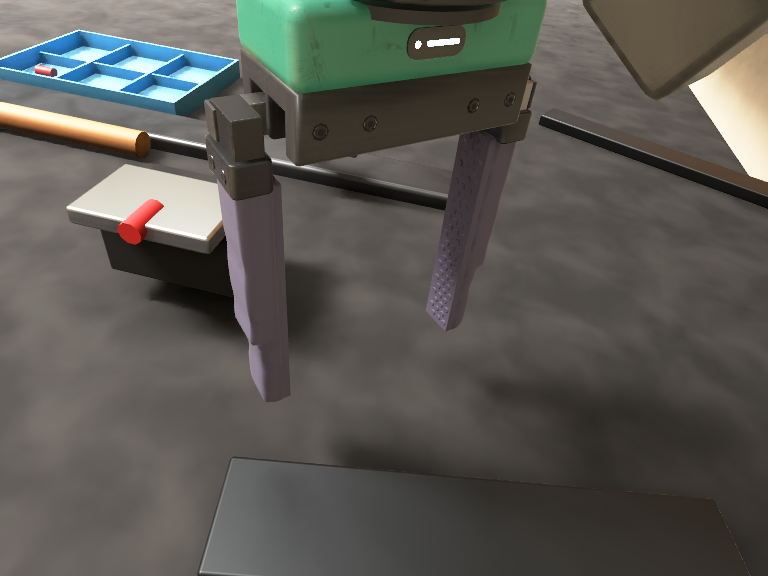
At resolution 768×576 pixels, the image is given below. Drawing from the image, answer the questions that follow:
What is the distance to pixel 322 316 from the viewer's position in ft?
1.056

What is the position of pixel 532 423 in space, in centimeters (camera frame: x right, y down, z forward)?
(7.9, 7.2, 27.7)

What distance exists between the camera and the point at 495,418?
277 mm

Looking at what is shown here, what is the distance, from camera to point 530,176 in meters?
0.494

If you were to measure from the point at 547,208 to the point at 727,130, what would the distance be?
2.325 metres

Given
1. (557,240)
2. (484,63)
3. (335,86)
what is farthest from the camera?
(557,240)

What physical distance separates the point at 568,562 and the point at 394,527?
71 millimetres

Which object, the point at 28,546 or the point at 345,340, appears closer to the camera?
the point at 28,546

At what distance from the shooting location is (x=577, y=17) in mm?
1038

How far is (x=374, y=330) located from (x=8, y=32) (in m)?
0.650

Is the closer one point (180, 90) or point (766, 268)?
point (766, 268)

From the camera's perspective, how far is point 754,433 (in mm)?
288

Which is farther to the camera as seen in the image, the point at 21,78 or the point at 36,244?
the point at 21,78

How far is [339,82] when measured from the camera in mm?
131

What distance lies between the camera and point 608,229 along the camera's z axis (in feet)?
1.430

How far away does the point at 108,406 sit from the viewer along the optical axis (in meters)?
0.258

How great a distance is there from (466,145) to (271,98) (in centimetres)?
8.7

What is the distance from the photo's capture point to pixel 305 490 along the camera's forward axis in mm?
220

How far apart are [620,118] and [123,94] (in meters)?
0.553

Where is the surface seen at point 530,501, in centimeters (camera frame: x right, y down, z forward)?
(6.4, 9.3, 22.7)

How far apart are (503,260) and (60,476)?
0.975ft

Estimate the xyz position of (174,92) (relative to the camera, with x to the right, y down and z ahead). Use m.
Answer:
(-0.219, -0.205, 0.548)

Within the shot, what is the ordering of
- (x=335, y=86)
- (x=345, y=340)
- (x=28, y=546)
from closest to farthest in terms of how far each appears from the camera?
(x=335, y=86) → (x=28, y=546) → (x=345, y=340)
